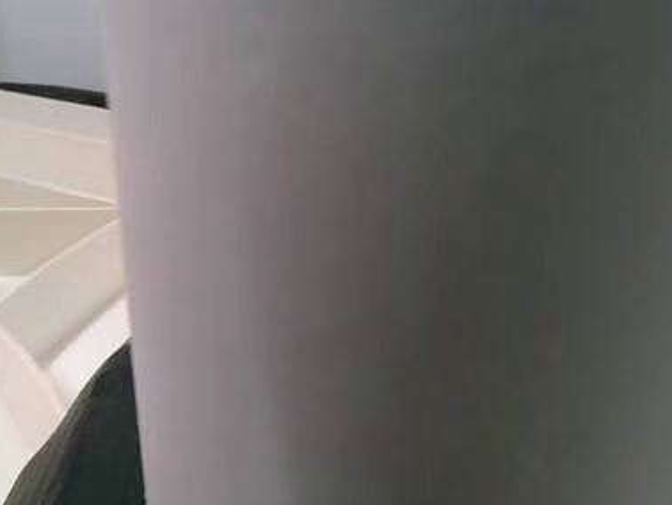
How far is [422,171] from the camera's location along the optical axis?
0.048m

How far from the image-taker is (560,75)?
0.046 meters

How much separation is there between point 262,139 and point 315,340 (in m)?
0.015

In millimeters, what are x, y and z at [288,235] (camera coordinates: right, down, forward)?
(-3, -1, 51)

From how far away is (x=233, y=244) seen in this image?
0.173 ft

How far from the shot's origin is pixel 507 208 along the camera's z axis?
49 millimetres

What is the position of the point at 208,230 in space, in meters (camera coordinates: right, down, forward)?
(-0.010, -0.002, 0.053)

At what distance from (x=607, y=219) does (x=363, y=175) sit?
17 millimetres

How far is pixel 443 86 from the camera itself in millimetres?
47

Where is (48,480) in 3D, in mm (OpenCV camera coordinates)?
(-26, 20, 62)

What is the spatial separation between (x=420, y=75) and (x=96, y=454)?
4.3 centimetres

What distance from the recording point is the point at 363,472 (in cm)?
5.6

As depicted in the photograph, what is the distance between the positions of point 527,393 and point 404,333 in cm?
1.0

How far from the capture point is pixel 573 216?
4.9 cm

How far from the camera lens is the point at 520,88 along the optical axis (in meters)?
0.046

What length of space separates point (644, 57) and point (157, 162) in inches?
1.34

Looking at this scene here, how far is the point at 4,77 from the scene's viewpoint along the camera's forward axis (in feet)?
1.996
